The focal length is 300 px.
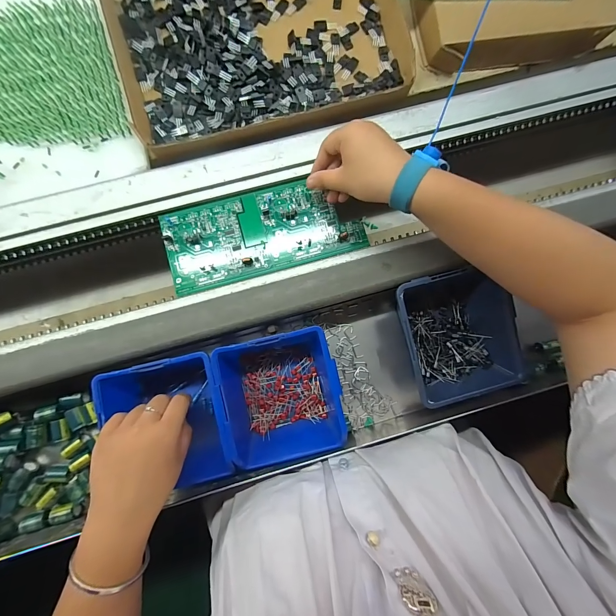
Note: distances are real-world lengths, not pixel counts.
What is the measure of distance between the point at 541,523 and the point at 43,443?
1.583 ft

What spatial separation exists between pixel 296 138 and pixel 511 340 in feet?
1.080

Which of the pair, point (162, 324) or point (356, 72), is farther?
point (356, 72)

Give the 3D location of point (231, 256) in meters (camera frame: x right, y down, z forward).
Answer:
(-0.085, -0.057, 0.333)

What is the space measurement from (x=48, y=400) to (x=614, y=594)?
1.610 ft

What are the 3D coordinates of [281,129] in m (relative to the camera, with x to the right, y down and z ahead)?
(-0.029, -0.198, 0.331)

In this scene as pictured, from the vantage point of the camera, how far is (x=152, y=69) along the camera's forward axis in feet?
1.117

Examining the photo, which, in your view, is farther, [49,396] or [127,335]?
[49,396]

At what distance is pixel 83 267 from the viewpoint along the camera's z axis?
2.565ft

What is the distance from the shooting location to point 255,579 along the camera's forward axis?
8.30 inches

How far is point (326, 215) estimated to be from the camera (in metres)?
0.340

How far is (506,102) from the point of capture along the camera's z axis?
35.3 centimetres

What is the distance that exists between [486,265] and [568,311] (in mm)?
72

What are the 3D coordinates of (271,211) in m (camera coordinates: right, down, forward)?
(-0.042, -0.110, 0.338)

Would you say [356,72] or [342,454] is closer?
[342,454]

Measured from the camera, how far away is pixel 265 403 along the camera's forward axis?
354mm

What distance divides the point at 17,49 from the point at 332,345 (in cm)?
48.8

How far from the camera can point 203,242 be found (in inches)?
13.11

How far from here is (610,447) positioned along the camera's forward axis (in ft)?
0.626

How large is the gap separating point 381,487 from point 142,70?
0.499 m

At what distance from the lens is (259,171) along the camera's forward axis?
33.3 cm
